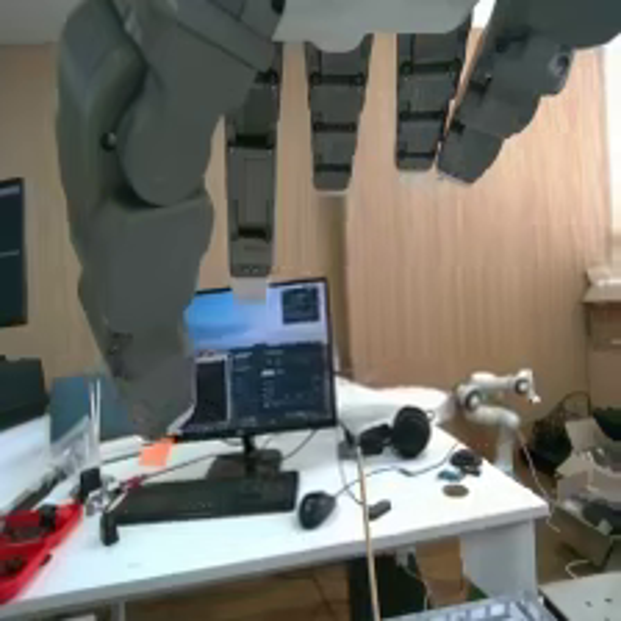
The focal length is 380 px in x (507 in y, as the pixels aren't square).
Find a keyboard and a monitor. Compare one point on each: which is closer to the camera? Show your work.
Keyboard: pixel (203, 500), depth ~ 89.7 cm
Monitor: pixel (267, 364), depth ~ 108.7 cm
Depths: 89.7 < 108.7
Answer: keyboard
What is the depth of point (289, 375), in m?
1.08
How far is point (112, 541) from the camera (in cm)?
79.1
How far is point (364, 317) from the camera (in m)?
2.63
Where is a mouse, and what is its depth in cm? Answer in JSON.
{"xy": [314, 508], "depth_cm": 78.4}
